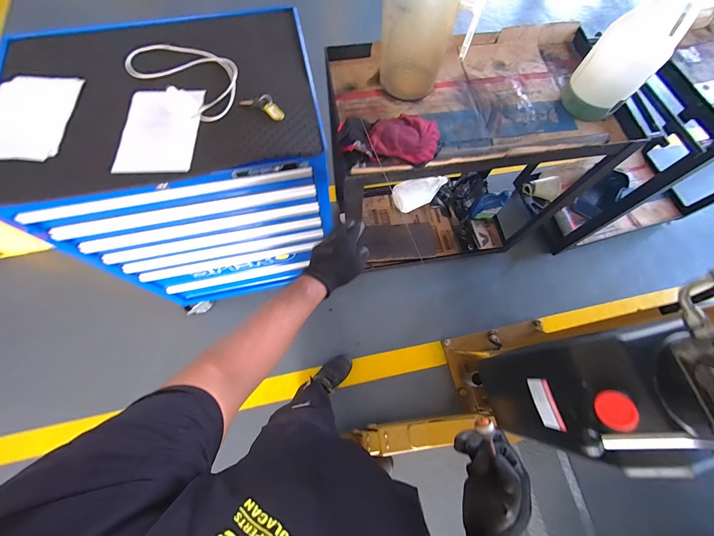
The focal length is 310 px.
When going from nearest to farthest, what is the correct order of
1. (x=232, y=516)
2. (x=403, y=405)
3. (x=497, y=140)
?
(x=232, y=516) → (x=497, y=140) → (x=403, y=405)

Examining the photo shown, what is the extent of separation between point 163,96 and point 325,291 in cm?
56.9

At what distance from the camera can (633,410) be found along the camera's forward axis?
36.9 centimetres

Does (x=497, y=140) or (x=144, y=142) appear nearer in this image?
(x=144, y=142)

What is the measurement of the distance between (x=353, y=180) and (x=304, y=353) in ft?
3.06

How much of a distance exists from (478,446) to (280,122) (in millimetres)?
656

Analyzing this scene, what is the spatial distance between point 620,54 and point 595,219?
725 millimetres

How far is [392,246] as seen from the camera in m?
1.58

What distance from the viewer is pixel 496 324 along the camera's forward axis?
145.1 centimetres

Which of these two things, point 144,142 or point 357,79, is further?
point 357,79

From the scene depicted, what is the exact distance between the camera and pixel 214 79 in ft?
2.31

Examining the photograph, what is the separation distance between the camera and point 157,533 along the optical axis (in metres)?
0.17

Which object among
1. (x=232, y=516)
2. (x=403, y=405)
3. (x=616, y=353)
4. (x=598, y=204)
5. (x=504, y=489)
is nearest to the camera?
(x=232, y=516)

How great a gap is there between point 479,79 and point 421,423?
1.25 m

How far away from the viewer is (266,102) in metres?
0.63

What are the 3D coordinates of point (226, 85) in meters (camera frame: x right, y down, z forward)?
(-0.288, -0.404, 0.675)

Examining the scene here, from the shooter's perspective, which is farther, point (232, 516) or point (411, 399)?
point (411, 399)

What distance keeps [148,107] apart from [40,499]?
734 mm

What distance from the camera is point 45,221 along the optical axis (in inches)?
25.96

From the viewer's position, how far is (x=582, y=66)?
0.83m

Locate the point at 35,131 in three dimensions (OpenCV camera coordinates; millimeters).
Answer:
(-648, -274, 615)

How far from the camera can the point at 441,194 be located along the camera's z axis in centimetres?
162.3

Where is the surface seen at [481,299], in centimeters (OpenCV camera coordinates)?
(60.9, 15.4, 148.7)
